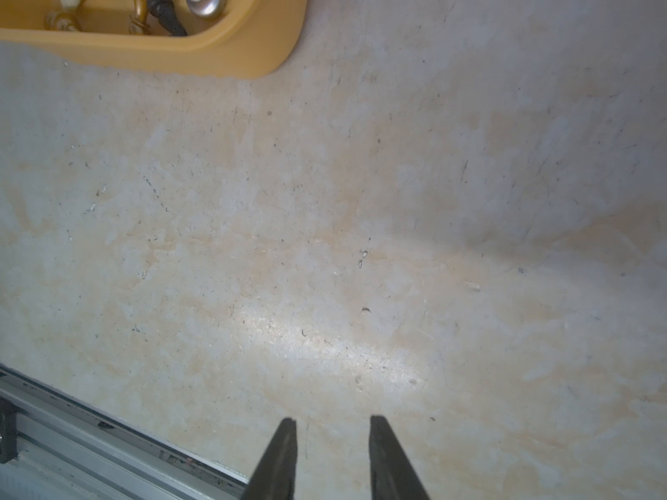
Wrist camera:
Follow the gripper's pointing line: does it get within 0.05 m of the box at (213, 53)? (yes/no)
no
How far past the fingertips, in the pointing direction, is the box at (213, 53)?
0.116 m more.
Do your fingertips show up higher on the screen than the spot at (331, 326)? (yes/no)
No.
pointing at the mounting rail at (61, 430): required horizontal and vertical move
0.302 m left and 0.214 m down in the gripper frame.
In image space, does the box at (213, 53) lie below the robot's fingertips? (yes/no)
No.
